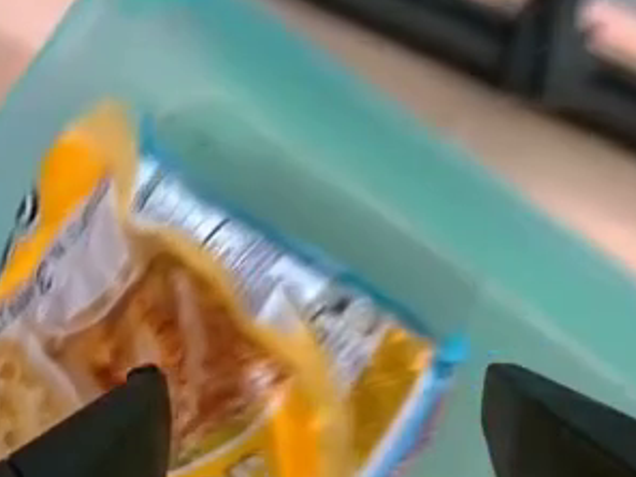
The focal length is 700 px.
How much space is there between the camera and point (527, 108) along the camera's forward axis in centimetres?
23.4

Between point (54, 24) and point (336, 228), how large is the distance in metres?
0.12

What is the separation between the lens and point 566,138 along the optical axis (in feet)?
0.76

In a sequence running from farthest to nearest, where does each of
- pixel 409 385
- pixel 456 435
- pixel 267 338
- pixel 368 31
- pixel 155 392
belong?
pixel 368 31 → pixel 456 435 → pixel 409 385 → pixel 267 338 → pixel 155 392

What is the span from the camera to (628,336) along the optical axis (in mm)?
221

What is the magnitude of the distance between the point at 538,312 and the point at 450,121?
0.07 meters

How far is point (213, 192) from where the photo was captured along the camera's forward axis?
23.1cm

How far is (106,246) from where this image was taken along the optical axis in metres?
0.12

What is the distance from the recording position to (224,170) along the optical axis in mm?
233

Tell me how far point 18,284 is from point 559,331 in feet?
0.54

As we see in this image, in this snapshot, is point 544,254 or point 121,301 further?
point 544,254

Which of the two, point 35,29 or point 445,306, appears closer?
point 445,306

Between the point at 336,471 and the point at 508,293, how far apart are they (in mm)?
125

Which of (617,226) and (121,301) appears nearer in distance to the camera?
(121,301)

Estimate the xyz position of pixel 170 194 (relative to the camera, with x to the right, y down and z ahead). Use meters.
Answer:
(-0.041, -0.012, 0.195)

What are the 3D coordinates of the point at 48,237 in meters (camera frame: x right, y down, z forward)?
(-0.050, 0.000, 0.129)

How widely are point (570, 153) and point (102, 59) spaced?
158 mm

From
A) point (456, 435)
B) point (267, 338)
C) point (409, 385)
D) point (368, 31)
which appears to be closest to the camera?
point (267, 338)

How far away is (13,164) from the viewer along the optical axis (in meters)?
0.24

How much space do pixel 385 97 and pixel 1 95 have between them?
132mm

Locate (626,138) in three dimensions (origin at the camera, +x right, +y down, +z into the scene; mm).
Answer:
(96, -31, 227)

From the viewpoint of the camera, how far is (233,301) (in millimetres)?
119

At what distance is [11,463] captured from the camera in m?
0.07
